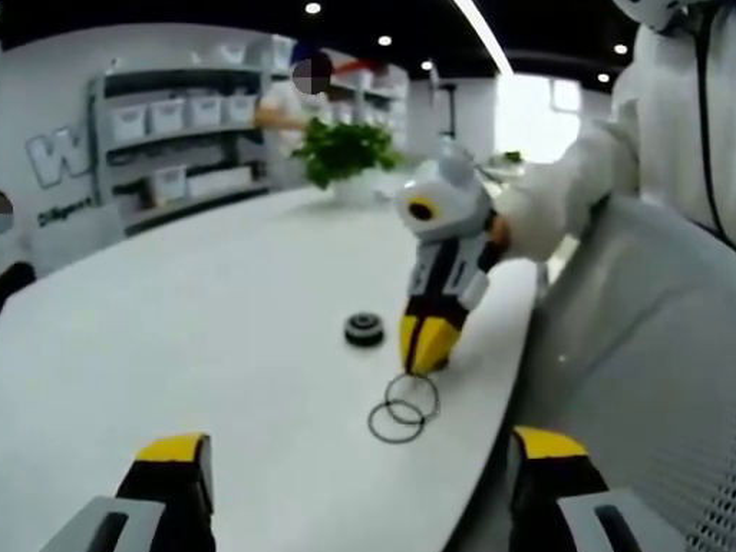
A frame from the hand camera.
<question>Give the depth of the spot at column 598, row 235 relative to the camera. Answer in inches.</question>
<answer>11.3</answer>
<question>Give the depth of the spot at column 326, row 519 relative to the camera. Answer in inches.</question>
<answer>5.6</answer>
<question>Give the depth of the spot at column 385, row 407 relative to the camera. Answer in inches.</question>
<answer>9.2</answer>
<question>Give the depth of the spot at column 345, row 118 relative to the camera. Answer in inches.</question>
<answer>136.5</answer>
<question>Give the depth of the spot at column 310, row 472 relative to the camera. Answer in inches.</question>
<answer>6.9</answer>
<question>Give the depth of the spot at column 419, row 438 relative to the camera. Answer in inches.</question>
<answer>8.0</answer>
